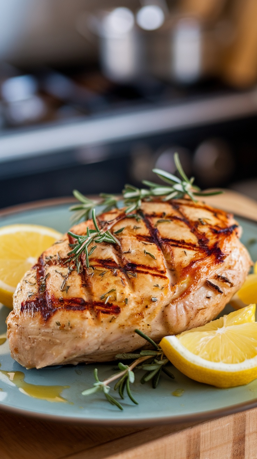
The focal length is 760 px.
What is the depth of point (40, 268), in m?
0.48
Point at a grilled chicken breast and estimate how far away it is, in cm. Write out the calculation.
Location: (127, 285)
Endpoints: (8, 337), (239, 232)
Apparent span = √((239 − 8)² + (337 − 232)²) = 254 px
Physical span ≈ 15.5 cm
Distance from the camera = focal length × physical span ÷ apparent span = 760 × 15.5 ÷ 254 = 46.4 cm
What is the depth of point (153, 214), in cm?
51.7
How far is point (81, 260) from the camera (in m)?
0.47
